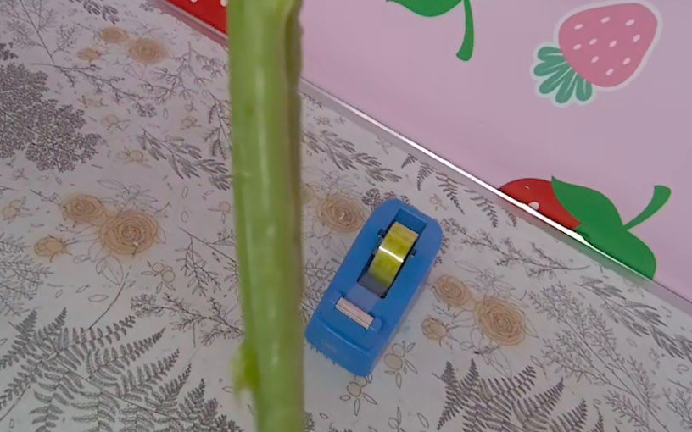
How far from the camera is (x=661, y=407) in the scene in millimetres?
445

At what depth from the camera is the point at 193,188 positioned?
1.521 ft

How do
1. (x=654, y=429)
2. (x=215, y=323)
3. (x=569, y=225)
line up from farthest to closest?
(x=569, y=225) → (x=654, y=429) → (x=215, y=323)

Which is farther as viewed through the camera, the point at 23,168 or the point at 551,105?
the point at 551,105

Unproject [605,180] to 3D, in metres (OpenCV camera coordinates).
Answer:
(0.223, -0.030, 0.525)

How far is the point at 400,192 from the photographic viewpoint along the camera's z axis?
1.712ft

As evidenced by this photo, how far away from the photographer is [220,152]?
19.58 inches

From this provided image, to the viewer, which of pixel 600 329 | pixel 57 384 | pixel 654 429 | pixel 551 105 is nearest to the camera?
pixel 57 384

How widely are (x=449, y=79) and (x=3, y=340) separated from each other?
418mm

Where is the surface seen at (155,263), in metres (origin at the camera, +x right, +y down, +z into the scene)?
(-0.143, 0.032, 0.411)

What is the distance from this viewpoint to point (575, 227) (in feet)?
1.851

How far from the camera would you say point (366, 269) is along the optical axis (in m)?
0.408

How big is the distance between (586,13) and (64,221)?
428mm

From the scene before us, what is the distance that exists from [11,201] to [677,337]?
1.758 feet

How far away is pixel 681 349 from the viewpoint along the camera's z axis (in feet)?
1.589

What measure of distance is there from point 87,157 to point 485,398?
0.355m

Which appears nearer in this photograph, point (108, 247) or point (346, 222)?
point (108, 247)

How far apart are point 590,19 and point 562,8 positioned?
0.022 meters

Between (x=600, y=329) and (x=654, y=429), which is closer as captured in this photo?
(x=654, y=429)

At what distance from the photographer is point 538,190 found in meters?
0.560

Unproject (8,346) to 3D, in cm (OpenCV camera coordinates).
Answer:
(-21.6, 7.8, 34.5)

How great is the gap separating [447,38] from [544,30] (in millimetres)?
82

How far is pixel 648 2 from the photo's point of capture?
43.7 centimetres
